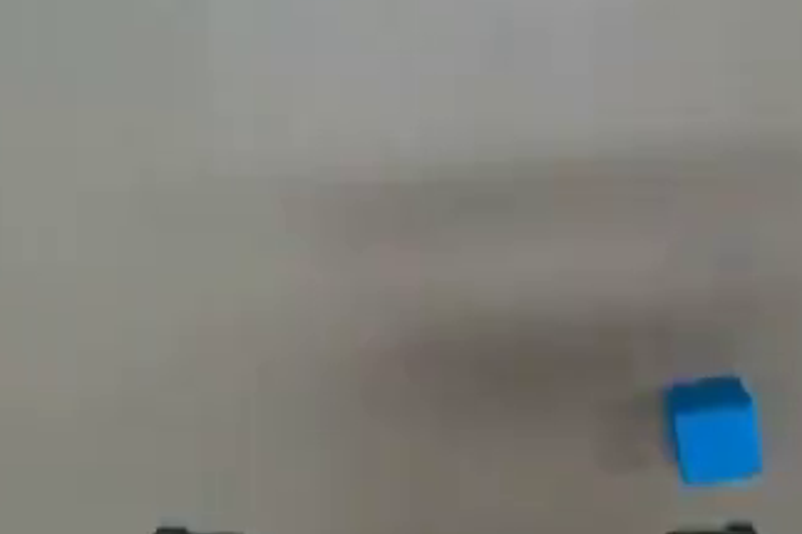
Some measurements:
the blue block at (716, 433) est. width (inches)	1.5
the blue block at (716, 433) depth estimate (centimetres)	42.1
